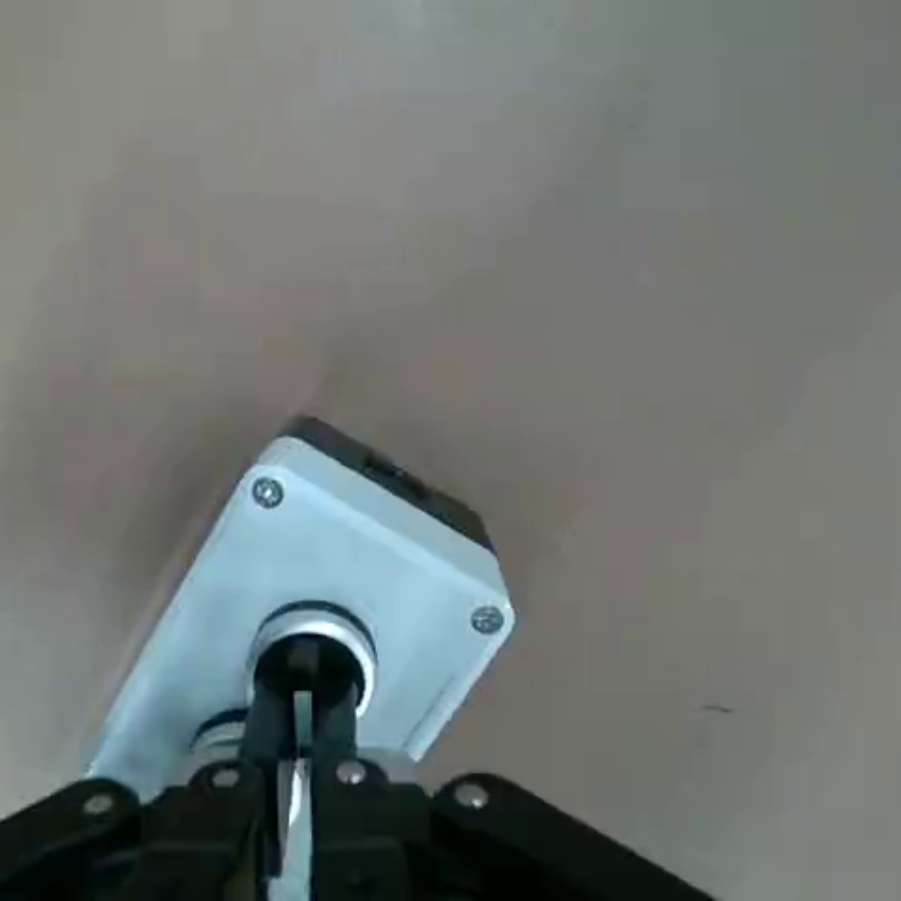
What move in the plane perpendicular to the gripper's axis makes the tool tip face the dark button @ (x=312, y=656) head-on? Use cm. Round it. right 0 centimeters; up 1 centimeter
